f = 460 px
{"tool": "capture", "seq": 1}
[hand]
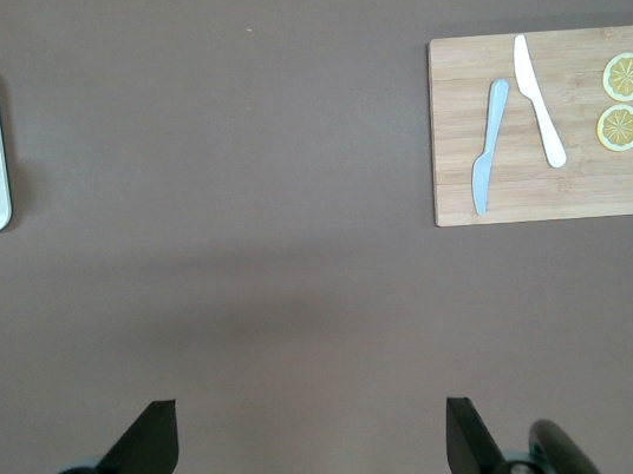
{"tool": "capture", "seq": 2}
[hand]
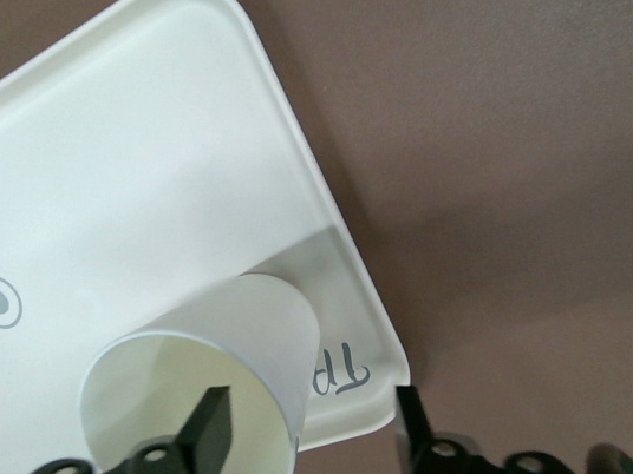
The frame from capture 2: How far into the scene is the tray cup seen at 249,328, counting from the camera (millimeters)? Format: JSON {"value_mm": 156}
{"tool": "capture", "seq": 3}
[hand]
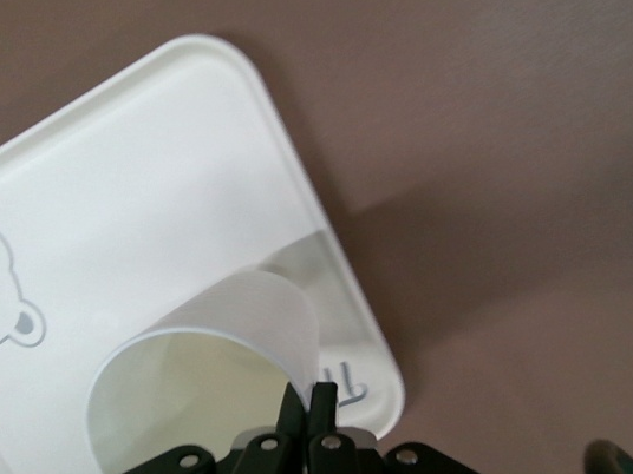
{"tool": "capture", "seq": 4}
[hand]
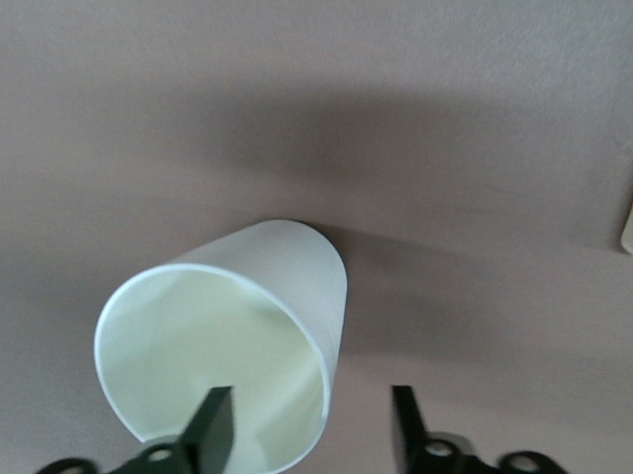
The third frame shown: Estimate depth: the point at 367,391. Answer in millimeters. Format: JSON {"value_mm": 239}
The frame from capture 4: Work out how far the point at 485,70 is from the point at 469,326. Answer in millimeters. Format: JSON {"value_mm": 108}
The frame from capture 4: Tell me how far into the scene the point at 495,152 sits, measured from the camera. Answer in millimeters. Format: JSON {"value_mm": 176}
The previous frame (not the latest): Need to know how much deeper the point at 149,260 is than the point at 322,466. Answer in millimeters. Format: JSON {"value_mm": 149}
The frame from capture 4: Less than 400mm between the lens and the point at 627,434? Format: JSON {"value": true}
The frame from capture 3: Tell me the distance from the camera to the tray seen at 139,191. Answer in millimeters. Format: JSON {"value_mm": 243}
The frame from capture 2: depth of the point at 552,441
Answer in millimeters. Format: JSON {"value_mm": 213}
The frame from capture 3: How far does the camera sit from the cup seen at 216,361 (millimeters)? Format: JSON {"value_mm": 218}
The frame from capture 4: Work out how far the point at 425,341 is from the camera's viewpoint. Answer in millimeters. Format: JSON {"value_mm": 209}
